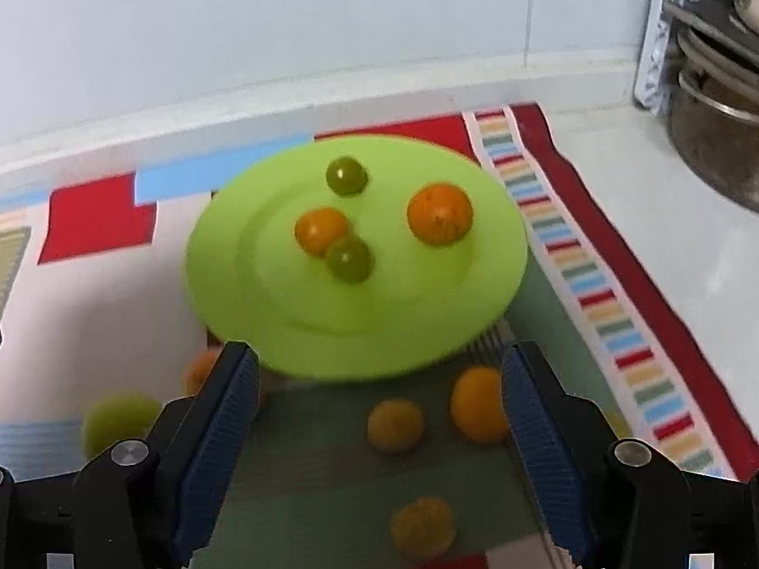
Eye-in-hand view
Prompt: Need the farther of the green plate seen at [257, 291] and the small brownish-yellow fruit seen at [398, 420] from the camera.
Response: the green plate

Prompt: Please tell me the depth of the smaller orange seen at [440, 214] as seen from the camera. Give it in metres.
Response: around 0.323 m

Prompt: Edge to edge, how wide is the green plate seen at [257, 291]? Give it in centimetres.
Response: around 21.6 cm

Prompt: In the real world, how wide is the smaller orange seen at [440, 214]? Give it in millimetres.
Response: around 42 mm

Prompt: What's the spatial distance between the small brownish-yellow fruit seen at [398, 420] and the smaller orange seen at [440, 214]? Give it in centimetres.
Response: around 13.6 cm

